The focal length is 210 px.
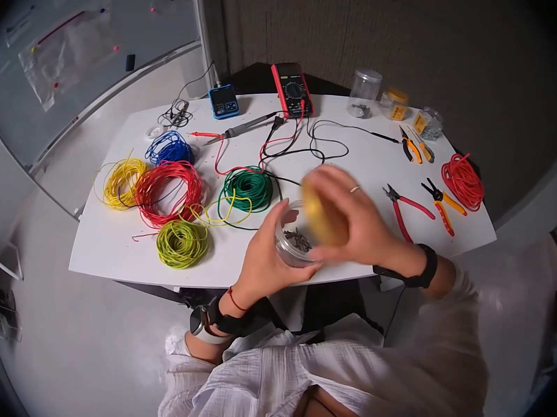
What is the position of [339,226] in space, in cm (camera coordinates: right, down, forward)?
(6.3, 1.8, 21.3)

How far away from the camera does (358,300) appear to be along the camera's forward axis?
1.950 feet

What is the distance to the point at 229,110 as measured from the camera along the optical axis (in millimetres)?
540

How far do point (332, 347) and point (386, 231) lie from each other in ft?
0.561

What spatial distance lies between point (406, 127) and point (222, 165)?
0.591 m

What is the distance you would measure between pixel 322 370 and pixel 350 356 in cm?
4.3

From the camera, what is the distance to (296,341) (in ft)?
1.210

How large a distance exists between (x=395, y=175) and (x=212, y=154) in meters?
0.454

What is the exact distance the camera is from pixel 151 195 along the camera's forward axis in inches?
16.24

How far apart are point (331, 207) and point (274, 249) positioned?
0.100 metres

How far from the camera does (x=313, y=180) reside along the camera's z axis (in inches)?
7.69

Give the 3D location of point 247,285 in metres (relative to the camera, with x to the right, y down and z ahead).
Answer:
(-0.040, 0.103, 0.269)

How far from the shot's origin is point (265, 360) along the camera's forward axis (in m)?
0.228

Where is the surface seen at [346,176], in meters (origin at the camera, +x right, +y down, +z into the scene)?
(0.076, -0.036, 0.231)

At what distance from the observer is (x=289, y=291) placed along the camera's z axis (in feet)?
3.410

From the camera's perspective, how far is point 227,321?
0.274 m

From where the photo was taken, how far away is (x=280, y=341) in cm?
37.9
